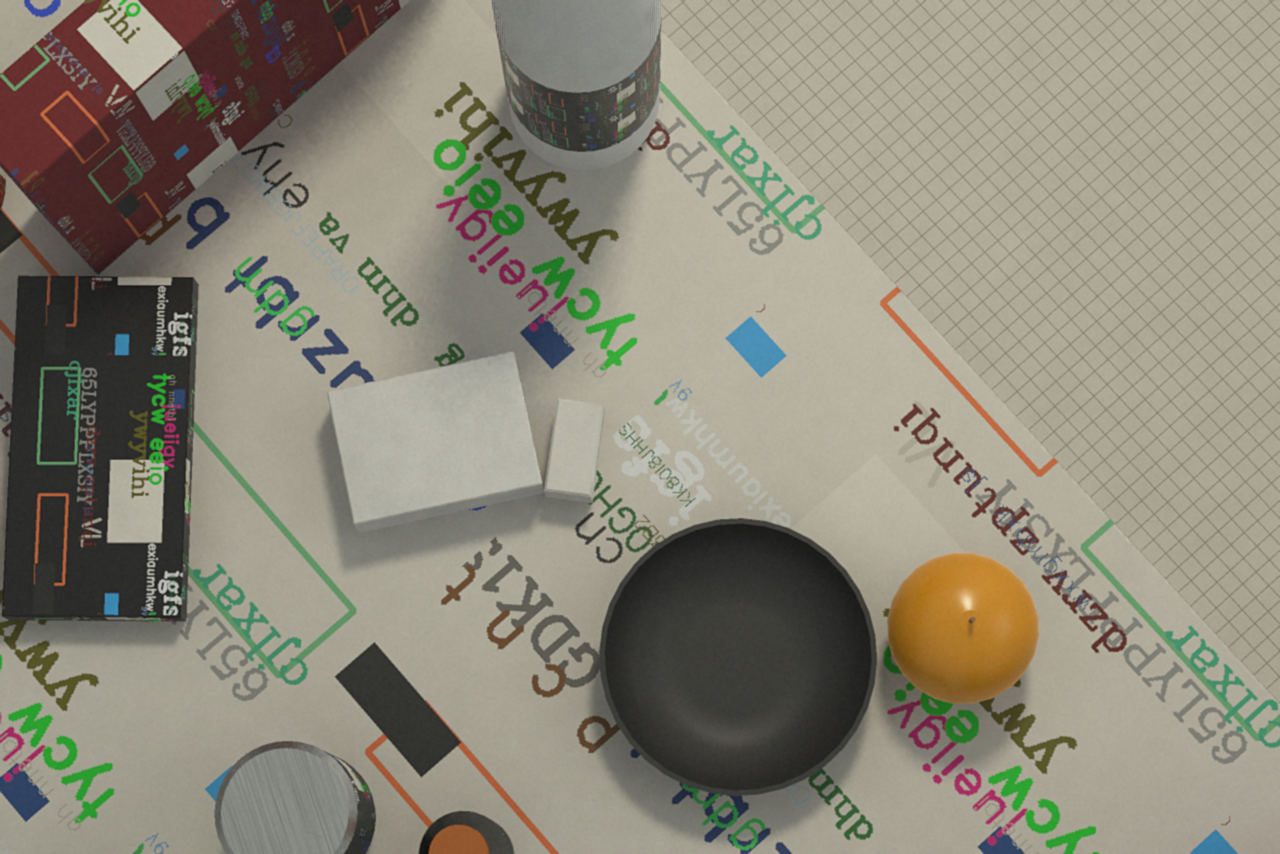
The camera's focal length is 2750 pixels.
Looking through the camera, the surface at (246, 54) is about 1.48 m away.
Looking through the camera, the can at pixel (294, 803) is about 1.42 m away.
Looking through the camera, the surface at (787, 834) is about 1.53 m away.
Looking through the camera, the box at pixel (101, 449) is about 1.54 m away.
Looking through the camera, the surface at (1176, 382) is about 2.34 m away.
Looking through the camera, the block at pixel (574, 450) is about 1.54 m away.
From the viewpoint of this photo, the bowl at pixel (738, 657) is 1.54 m away.
